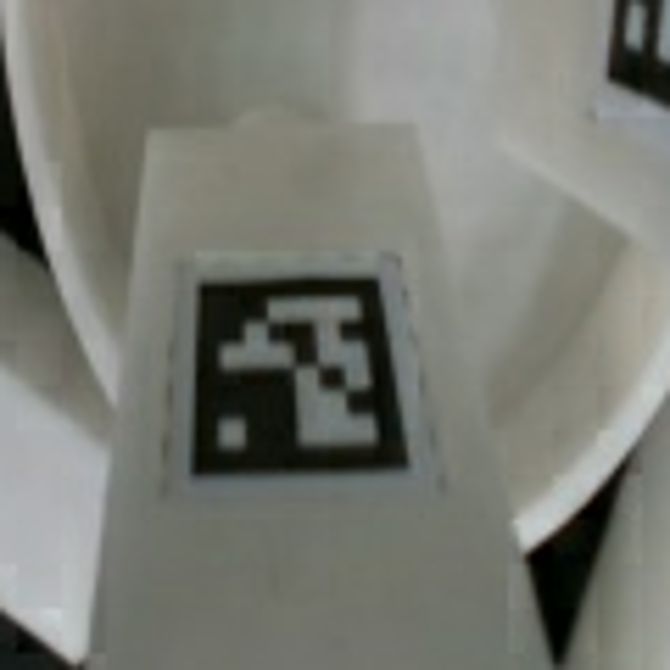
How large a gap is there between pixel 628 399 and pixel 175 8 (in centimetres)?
7.6

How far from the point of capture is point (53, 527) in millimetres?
125

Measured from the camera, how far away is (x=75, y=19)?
0.13 m

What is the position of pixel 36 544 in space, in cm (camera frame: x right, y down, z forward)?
(-4.3, 1.7, 12.5)

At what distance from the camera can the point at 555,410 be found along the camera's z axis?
0.459ft

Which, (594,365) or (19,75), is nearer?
(19,75)

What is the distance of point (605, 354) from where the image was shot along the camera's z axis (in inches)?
5.44

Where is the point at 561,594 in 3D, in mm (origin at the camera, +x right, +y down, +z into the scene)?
(40, 26, 162)

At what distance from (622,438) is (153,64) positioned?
7.8 centimetres

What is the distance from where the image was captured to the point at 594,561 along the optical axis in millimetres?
162

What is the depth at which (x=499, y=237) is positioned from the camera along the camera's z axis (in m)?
0.14

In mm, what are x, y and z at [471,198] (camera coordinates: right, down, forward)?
(22, -12, 144)

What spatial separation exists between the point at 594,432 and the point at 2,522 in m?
0.09

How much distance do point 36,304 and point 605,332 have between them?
89mm

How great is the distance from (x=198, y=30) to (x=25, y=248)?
0.04 m

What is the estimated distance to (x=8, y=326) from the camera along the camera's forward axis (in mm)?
129

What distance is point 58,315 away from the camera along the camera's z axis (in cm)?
14.0

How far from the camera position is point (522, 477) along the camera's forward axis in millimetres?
137

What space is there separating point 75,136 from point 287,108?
0.03 metres
